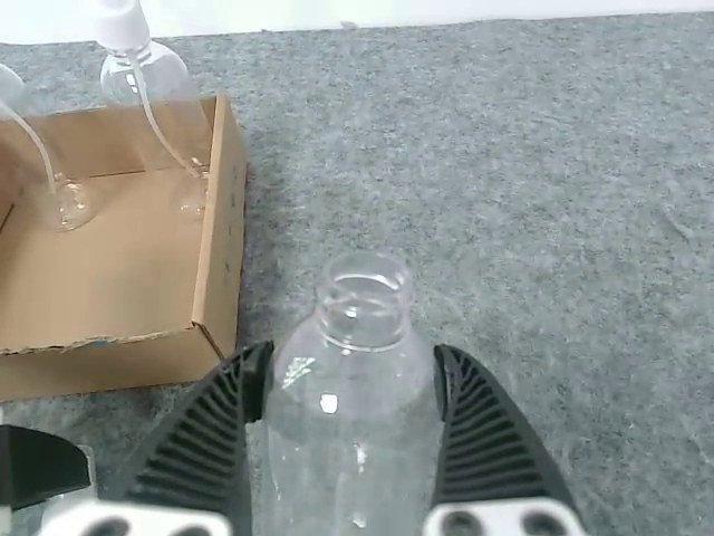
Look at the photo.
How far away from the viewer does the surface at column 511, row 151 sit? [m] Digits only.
0.414
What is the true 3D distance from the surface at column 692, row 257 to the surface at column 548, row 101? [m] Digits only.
0.185
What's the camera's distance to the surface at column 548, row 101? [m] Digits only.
0.448
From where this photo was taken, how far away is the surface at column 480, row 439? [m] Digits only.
0.101
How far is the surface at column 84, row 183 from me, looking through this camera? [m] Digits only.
0.409
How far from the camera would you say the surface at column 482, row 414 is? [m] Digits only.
0.107
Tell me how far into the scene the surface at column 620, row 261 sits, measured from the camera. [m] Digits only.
0.346
